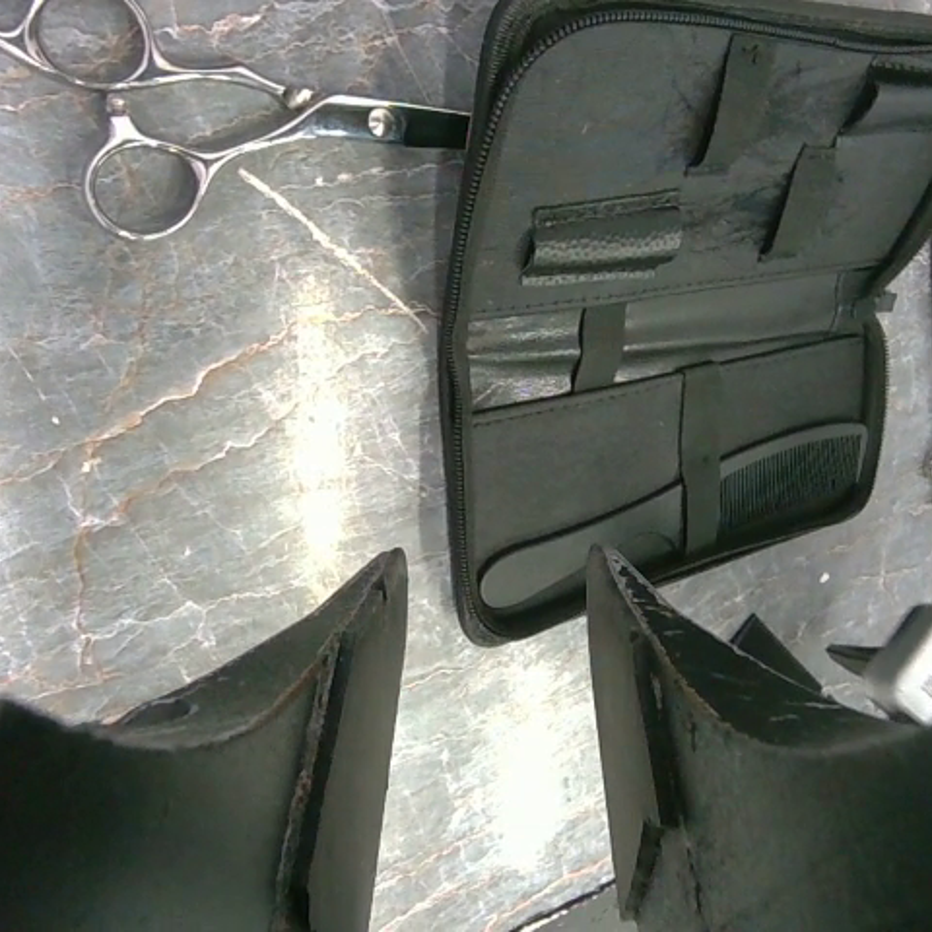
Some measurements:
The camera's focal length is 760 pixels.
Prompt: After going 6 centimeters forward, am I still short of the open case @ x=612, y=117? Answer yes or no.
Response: Yes

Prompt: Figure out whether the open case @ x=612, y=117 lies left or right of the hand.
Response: Right

